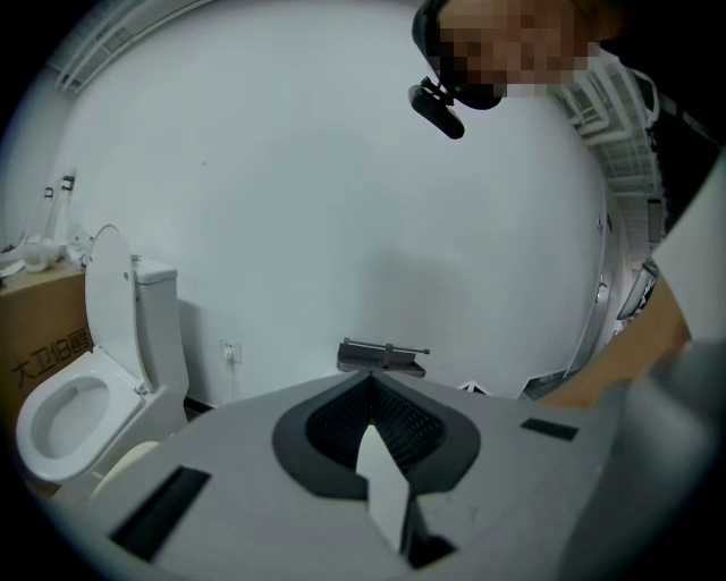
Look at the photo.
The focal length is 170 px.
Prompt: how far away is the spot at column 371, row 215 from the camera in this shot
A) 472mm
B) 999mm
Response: A)

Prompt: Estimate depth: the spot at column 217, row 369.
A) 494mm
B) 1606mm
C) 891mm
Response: A)

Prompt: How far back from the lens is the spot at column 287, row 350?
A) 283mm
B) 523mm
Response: B)

